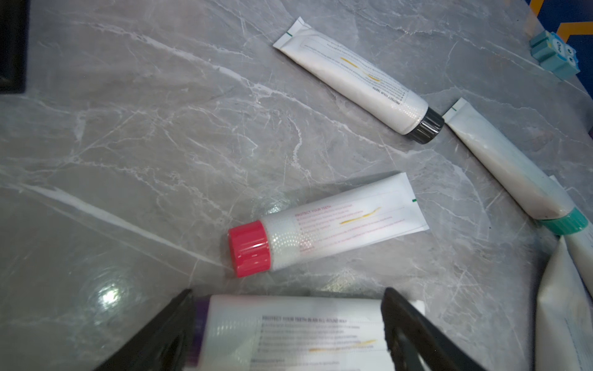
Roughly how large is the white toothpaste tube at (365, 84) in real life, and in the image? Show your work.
Real size ≈ 16.4 cm
Edges: (287, 31), (437, 133)
Size in the image = sqrt((437 - 287)^2 + (133 - 31)^2) = 181 px
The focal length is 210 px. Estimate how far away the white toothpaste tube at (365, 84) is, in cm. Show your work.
Distance from the camera = focal length * real size / size in the image = 210 * 16.4 / 181 = 19.0 cm
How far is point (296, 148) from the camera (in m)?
0.170
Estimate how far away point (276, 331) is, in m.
0.115
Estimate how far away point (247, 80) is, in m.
0.174
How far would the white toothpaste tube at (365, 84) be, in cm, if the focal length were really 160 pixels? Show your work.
Distance from the camera = focal length * real size / size in the image = 160 * 16.4 / 181 = 14.5 cm
